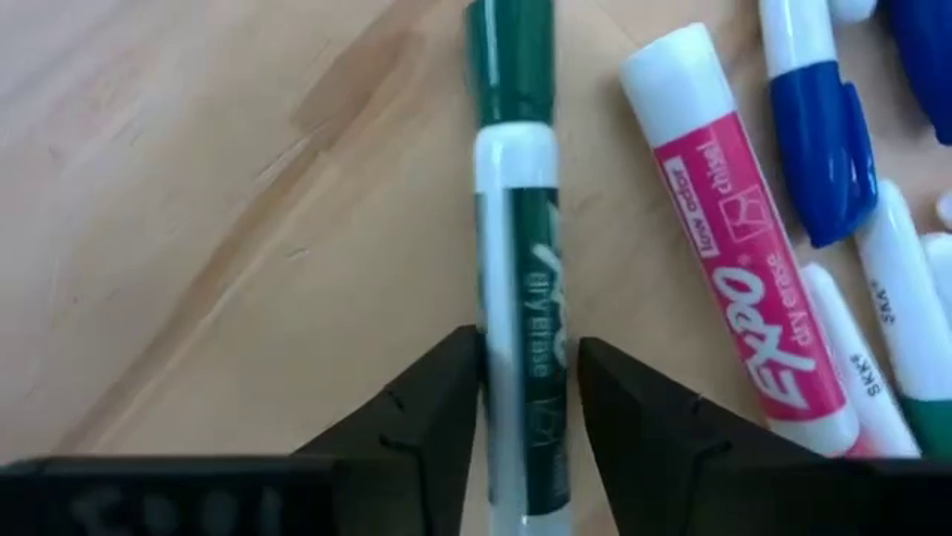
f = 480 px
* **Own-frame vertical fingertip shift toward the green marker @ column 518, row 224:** Up.
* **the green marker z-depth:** 4 inches.
